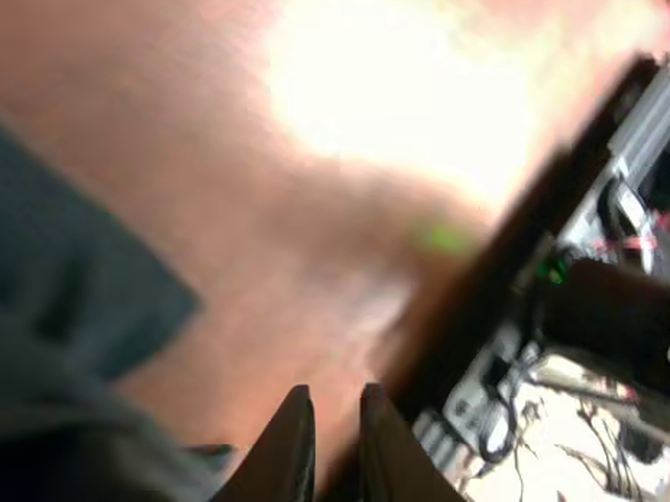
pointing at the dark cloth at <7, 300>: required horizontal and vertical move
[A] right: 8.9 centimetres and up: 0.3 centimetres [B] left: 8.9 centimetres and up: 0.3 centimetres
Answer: B
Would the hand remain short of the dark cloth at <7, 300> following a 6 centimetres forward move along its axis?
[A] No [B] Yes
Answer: A
